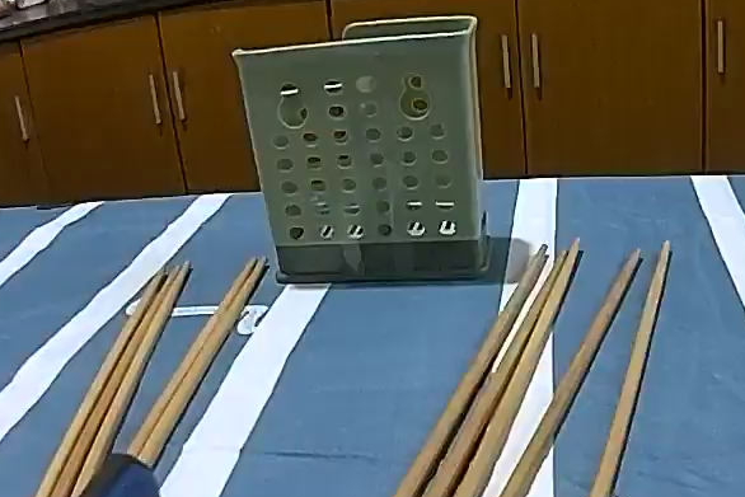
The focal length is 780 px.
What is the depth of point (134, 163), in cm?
163.3
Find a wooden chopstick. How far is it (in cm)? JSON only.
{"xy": [640, 348], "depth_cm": 36.3}
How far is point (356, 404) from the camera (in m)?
0.344
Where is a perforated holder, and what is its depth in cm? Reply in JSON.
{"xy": [364, 130], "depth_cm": 42.1}
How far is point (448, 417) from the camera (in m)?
0.322
